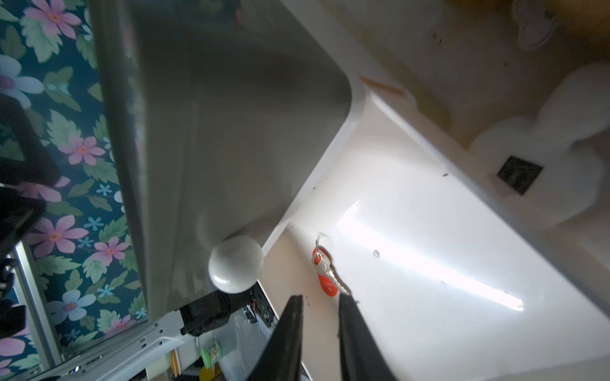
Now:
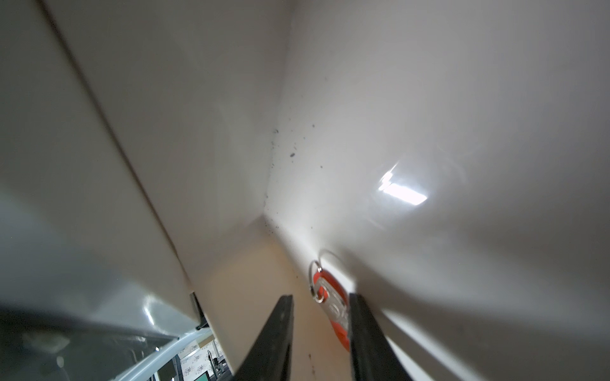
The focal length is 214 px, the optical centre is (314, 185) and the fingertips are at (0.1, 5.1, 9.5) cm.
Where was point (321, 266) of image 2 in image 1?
[319, 243]
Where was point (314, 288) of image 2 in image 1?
[312, 258]
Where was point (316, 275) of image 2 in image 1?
[315, 249]
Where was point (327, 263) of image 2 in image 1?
[322, 242]
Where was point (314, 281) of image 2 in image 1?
[313, 254]
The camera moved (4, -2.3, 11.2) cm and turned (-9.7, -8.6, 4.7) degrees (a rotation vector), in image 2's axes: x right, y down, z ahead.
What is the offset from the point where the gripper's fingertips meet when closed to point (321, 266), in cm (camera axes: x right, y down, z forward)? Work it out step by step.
In image 1: (319, 243)
Lens distortion: small
With the camera's turn undone = (319, 243) rotated by (9.7, 8.6, -4.7) degrees = (354, 204)
Disparity in y = 204 − 266 = -62 px
Pixels from centre = 204 − 185 = 19 px
Depth = (focal length × move down − pixels from centre × move ahead) / disparity = (214 × (-2.3) − 19 × 11.2) / (-62) = (-492.2 − 212.8) / (-62) = -705 / (-62) = 11.4 cm
Right of the camera ≈ 0.4 cm
Down from the camera ≈ 4.0 cm
Offset = (right, down, depth) − fingertips = (0.4, 4.0, 11.4) − (0.1, 5.1, 9.5) = (0.3, -1.1, 1.9) cm
Would closing now pinch that exact spot? no
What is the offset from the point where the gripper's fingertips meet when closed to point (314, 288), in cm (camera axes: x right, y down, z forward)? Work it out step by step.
In image 1: (312, 258)
Lens distortion: small
With the camera's turn undone = (312, 258) rotated by (9.7, 8.6, -4.7) degrees = (348, 219)
Disparity in y = 219 − 288 = -69 px
Pixels from centre = 219 − 185 = 34 px
Depth = (focal length × move down − pixels from centre × move ahead) / disparity = (214 × (-2.3) − 34 × 11.2) / (-69) = (-492.2 − 380.8) / (-69) = -873 / (-69) = 12.7 cm
Right of the camera ≈ 0.0 cm
Down from the camera ≈ 5.7 cm
Offset = (right, down, depth) − fingertips = (0.0, 5.7, 12.7) − (0.1, 5.1, 9.5) = (-0.1, 0.6, 3.2) cm
Would closing now pinch that exact spot? no
